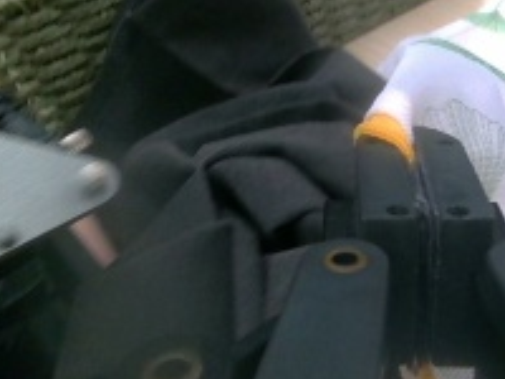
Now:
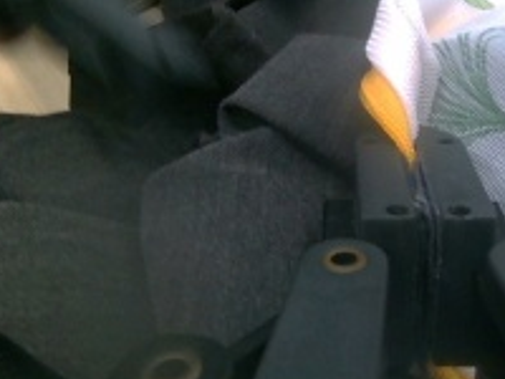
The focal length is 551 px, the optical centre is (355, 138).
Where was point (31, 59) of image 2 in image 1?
hidden
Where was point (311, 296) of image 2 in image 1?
on the gripper
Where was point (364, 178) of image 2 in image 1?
on the gripper
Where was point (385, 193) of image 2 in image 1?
on the gripper
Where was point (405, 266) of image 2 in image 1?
on the gripper
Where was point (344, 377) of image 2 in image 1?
on the gripper
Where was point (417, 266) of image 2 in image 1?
on the gripper
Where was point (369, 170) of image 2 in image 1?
on the gripper
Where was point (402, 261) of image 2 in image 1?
on the gripper
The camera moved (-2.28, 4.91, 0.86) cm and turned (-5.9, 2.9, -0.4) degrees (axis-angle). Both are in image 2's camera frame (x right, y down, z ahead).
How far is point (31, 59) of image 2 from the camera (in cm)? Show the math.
In image 1: hidden, so can't triangulate
Depth ≈ 31.1 cm
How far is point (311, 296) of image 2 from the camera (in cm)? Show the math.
In image 1: it moves with the camera, so can't triangulate
Depth ≈ 6.3 cm
